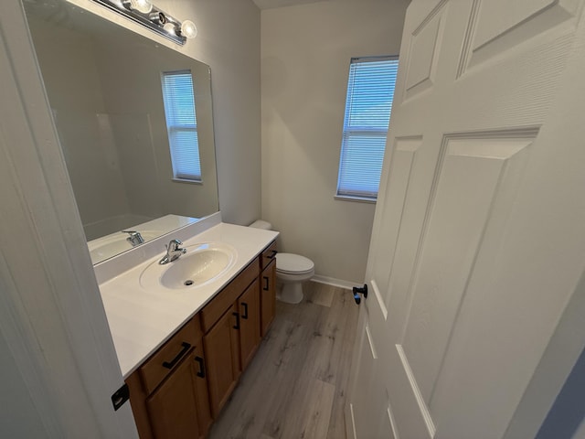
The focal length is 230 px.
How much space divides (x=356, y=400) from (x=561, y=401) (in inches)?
42.5

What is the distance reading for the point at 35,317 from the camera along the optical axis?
334 millimetres

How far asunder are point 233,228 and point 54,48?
3.99 ft

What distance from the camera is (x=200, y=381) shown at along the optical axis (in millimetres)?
1041

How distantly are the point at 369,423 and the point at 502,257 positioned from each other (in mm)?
914

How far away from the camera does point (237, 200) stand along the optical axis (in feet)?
6.64

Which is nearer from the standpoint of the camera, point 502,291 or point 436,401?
point 502,291

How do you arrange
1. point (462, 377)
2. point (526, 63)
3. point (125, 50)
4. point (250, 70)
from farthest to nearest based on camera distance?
1. point (250, 70)
2. point (125, 50)
3. point (462, 377)
4. point (526, 63)

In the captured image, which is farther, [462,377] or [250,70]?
[250,70]

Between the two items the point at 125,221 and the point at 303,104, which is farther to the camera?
the point at 303,104

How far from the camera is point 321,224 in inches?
93.8

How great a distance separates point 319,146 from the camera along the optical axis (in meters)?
2.14

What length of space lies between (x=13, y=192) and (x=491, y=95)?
71 centimetres

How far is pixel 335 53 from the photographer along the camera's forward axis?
188 cm

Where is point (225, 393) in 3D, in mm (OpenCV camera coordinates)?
(-376, 976, 1276)

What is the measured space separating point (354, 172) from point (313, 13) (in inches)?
52.3

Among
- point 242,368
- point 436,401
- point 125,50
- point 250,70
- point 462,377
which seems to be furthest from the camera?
point 250,70

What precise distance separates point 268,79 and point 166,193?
4.78ft

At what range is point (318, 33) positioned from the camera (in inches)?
73.9

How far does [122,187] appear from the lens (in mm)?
1124

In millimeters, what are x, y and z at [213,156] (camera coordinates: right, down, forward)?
(-569, -450, 1639)

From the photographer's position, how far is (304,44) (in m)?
1.93

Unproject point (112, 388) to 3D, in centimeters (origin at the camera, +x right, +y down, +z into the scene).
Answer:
(-38, 36, 48)
